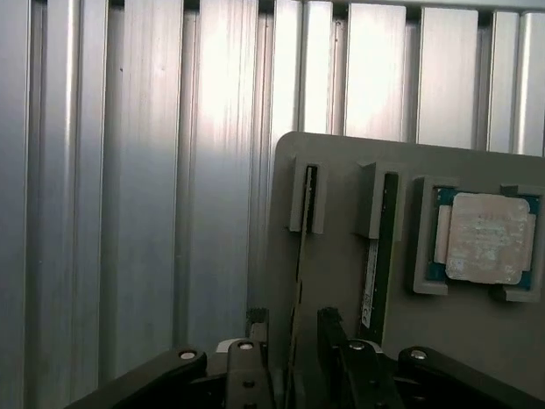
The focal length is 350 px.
Point (368, 297) lies at roughly 16.7 cm from the camera.
Point (33, 121) lies at roughly 17.9 cm from the camera.
The bare ribbed table at (152, 168) lies at roughly 18.1 cm from the camera.
The square silver chip at (486, 237) lies at roughly 16.4 cm from the camera.
The ram at (300, 255) lies at roughly 15.8 cm from the camera.
Point (274, 118) lies at roughly 18.2 cm from the camera.
The range from the camera to point (357, 60) is 18.3 cm.
Seen from the camera, point (538, 50) lies at a depth of 18.5 cm.
